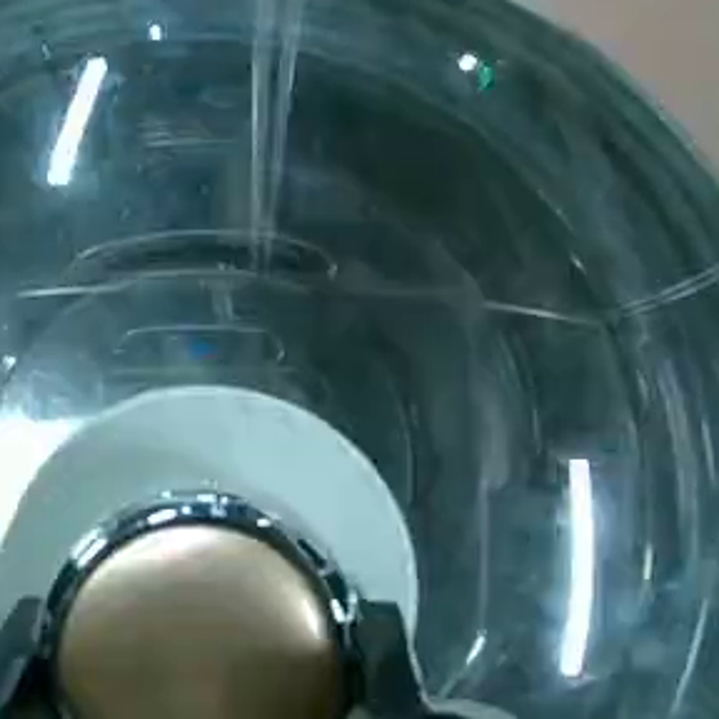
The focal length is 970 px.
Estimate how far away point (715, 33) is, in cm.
33.7
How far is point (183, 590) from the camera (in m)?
0.133
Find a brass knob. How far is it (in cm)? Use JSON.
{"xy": [198, 642], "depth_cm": 13.3}
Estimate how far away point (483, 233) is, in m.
0.197
